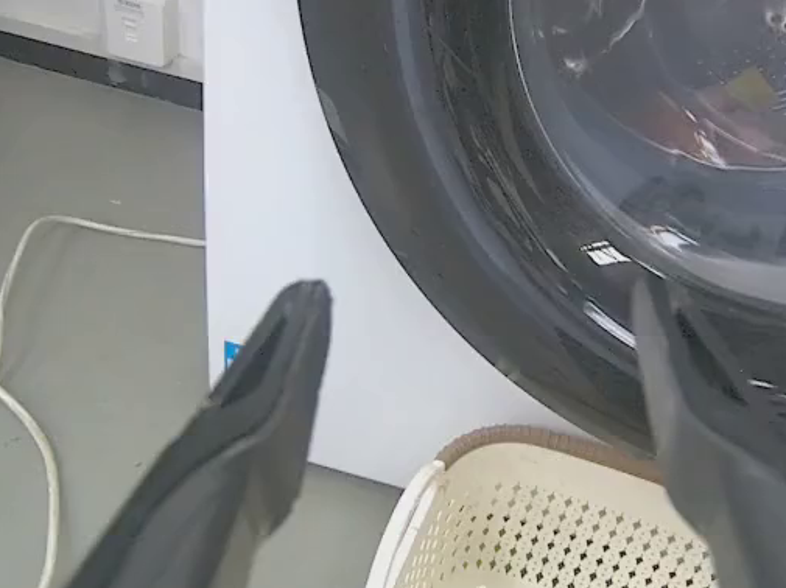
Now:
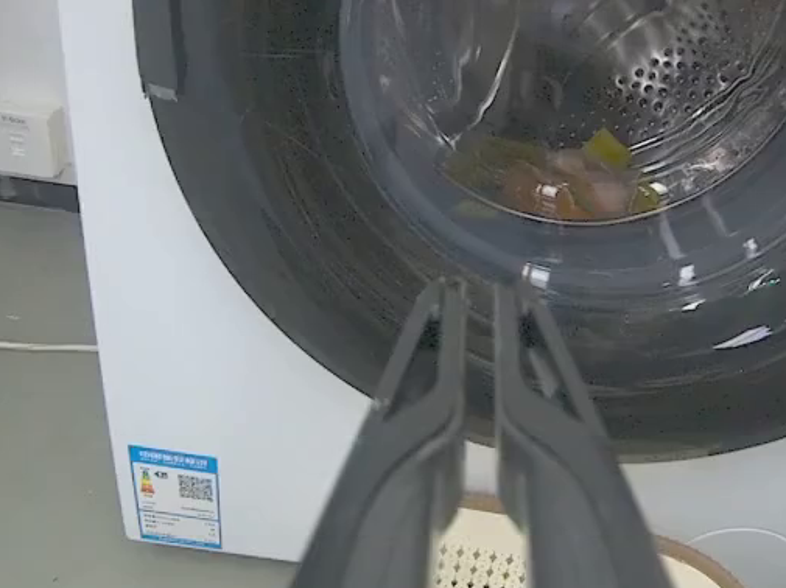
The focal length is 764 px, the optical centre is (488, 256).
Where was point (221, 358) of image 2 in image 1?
[329, 264]
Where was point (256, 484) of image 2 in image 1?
[347, 398]
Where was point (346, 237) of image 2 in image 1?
[483, 147]
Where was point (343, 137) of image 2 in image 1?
[493, 35]
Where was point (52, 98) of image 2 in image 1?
out of view
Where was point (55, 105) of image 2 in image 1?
out of view
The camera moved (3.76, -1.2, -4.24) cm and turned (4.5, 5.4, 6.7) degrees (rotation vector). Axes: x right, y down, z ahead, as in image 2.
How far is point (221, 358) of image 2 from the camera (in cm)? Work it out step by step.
Same point in image 1: (329, 264)
Lens distortion: small
Corrected for the turn = (329, 264) rotated by (-4.5, -5.4, -6.7) degrees = (257, 348)
Parallax in x = 257 − 221 = 36 px
Pixels from centre = 257 − 488 = -231 px
Depth = (focal length × move right − pixels from centre × move ahead) / parallax = (764 × 3.76 − (-231) × (-4.24)) / 36 = (2872.64 − 979.44) / 36 = 1893.2 / 36 = 52.6 cm
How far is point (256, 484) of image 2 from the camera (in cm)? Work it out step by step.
Same point in image 1: (347, 398)
Lens distortion: small
Corrected for the turn = (347, 398) rotated by (-4.5, -5.4, -6.7) degrees = (290, 485)
Parallax in x = 290 − 256 = 34 px
Pixels from centre = 290 − 488 = -198 px
Depth = (focal length × move right − pixels from centre × move ahead) / parallax = (764 × 3.76 − (-198) × (-4.24)) / 34 = (2872.64 − 839.52) / 34 = 2033.12 / 34 = 59.8 cm
